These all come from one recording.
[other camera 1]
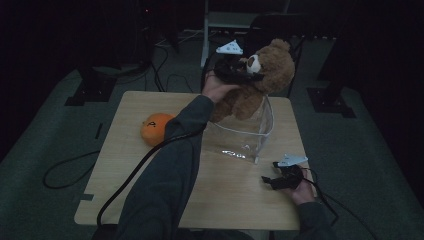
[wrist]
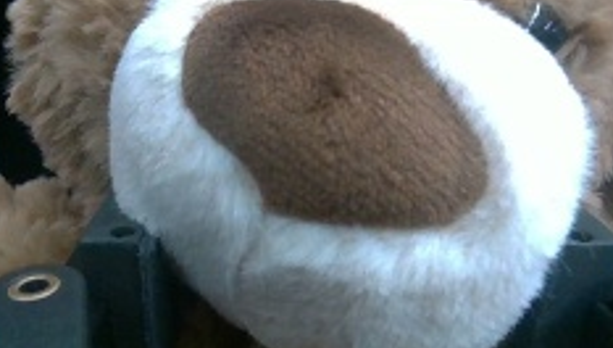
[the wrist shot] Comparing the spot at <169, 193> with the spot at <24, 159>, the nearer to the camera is the spot at <169, 193>.
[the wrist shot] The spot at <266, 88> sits seven centimetres from the camera.
